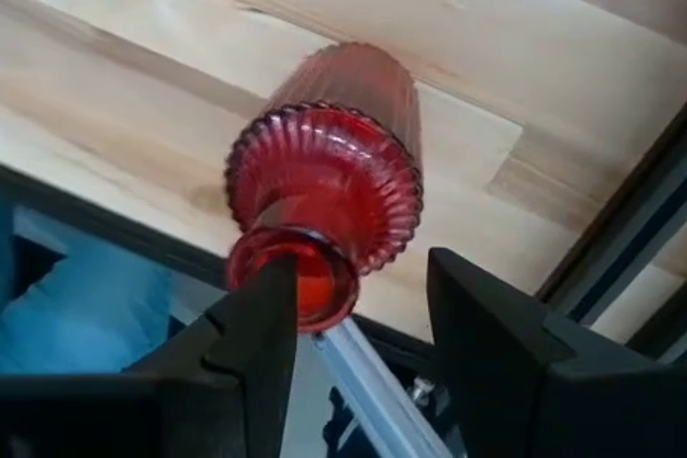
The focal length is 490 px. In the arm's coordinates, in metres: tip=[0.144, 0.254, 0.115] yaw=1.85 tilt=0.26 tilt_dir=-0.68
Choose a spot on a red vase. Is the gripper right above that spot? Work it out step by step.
Red vase: at (326, 156)
Spot straight below the gripper: (370, 235)
Gap right in the picture ≈ -0.016 m
Gap up in the picture ≈ 0.011 m
Picture right, in the arm's axes = (cos(yaw), sin(yaw)) = (cos(1.85), sin(1.85)) = (-0.276, 0.961)
Picture up, in the arm's axes = (-sin(yaw), cos(yaw)) = (-0.961, -0.276)
Move = gap right × picture right + gap up × picture up = -0.016 × (-0.276, 0.961) + 0.011 × (-0.961, -0.276) = (-0.006, -0.018) m
Goal = tip + move = (0.144, 0.254) + (-0.006, -0.018) = (0.138, 0.236) m
Length of the move = √((-0.006)² + (-0.018)²) = 0.019 m
Lined up (within 0.02 m)? 0.019 < 0.02, so yes
